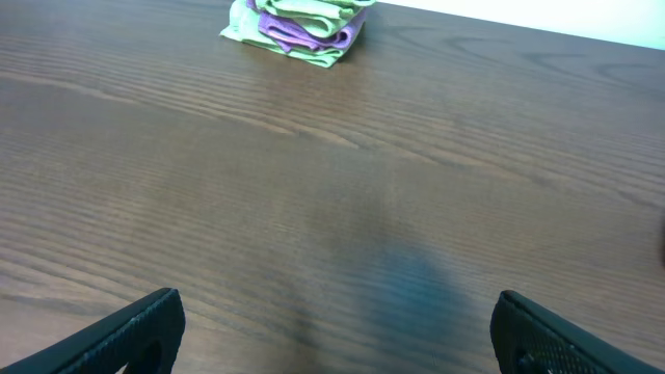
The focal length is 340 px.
Operator: Lining up with the purple cloth at x=281, y=27 — what's the left/right and up/down move for the gripper? Answer in centimetres. Tell me briefly.
Robot: That's 6.0 cm to the left and 6.8 cm up.
Operator: What advance is still needed to bring the fingertips level with the purple cloth at x=281, y=27? Answer in centimetres. Tell me briefly.
Robot: 33.9 cm or so.
